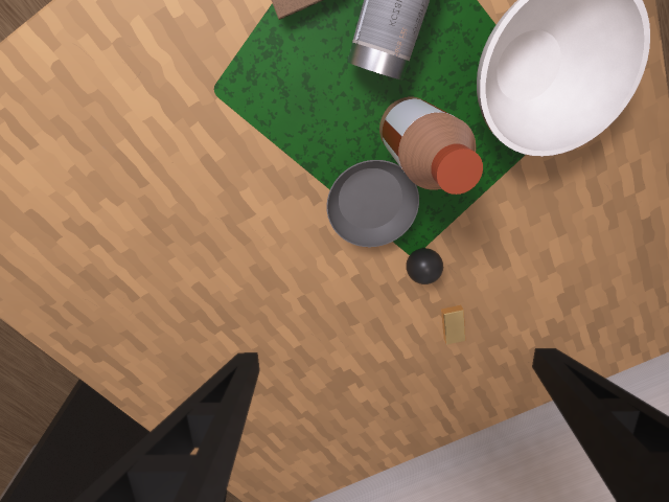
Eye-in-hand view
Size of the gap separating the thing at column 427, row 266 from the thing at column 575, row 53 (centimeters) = 12.9
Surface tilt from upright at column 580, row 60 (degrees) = 42
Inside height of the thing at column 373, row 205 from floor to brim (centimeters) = 1.7
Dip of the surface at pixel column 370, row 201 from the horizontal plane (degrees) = 0
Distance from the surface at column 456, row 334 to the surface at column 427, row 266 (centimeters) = 13.3
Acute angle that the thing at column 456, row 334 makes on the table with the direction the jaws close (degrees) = 80
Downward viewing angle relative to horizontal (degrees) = 61
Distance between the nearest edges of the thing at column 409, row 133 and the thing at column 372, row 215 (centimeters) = 0.5
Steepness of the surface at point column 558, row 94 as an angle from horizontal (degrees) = 46
